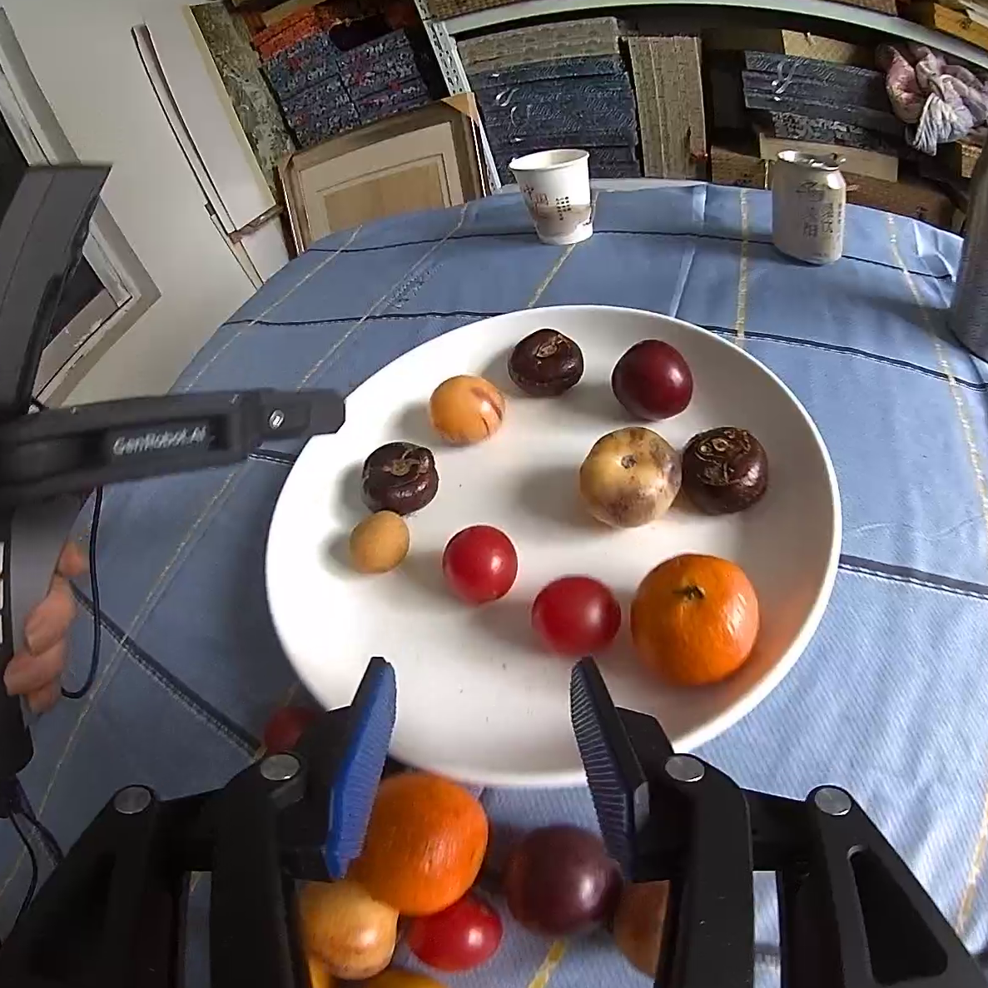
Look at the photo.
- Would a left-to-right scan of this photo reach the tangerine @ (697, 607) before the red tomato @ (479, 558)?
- no
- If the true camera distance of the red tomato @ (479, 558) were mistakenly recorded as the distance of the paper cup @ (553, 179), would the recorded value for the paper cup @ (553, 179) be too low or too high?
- too low
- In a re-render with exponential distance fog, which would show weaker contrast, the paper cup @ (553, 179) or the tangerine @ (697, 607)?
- the paper cup
